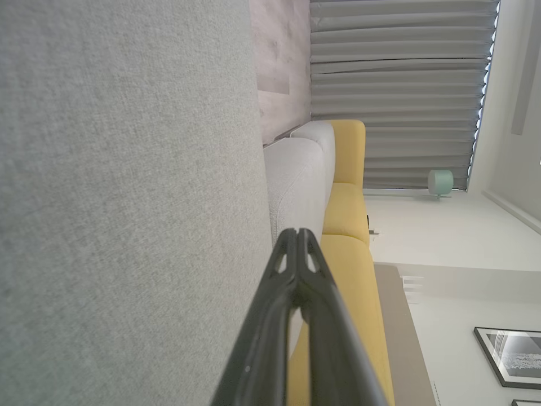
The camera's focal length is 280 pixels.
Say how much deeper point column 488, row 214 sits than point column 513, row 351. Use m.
Approx. 1.23 m.
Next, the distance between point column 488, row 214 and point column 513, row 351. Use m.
Approx. 1.66 m.
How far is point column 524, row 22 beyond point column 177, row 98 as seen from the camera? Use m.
Approx. 2.37 m.
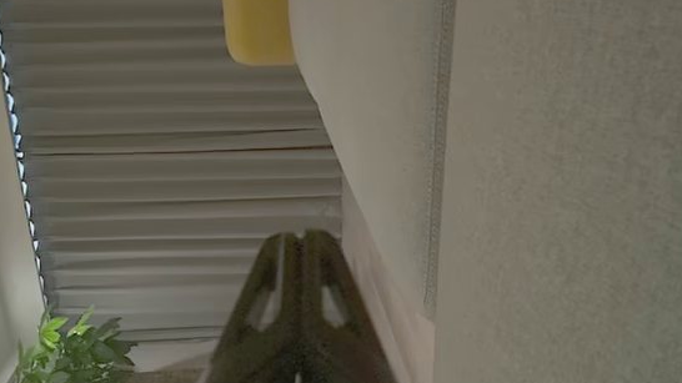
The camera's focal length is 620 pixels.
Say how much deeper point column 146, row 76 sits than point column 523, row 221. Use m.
Approx. 3.27 m.
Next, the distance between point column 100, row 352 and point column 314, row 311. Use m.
Approx. 3.62 m.
